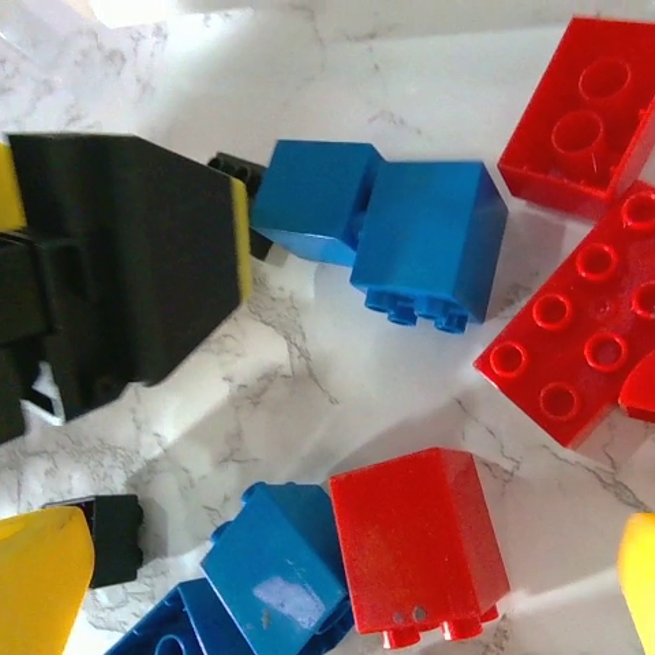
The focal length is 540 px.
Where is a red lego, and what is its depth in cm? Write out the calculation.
Position in the image: (423, 562)
Edges: (399, 457), (437, 626)
Apparent size = sqrt((437 - 399)**2 + (626 - 457)**2) = 173 px
Actual size ~ 3.9 cm
Distance = focal length * actual size / apparent size = 540 * 3.9 / 173 = 12.2 cm
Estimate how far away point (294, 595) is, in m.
0.139
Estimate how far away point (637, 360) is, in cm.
12.3
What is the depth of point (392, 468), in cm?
13.5
